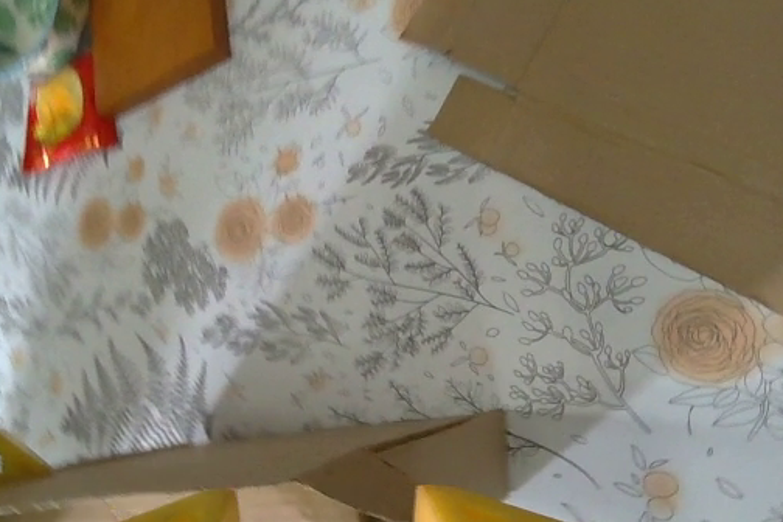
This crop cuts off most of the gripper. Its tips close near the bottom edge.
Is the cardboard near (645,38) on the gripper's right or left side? Looks like right.
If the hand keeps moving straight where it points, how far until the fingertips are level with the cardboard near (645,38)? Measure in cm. 21.6 centimetres in the pointing direction.
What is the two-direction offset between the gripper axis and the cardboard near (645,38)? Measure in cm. Go 14.4 centimetres right and 5.9 centimetres up.
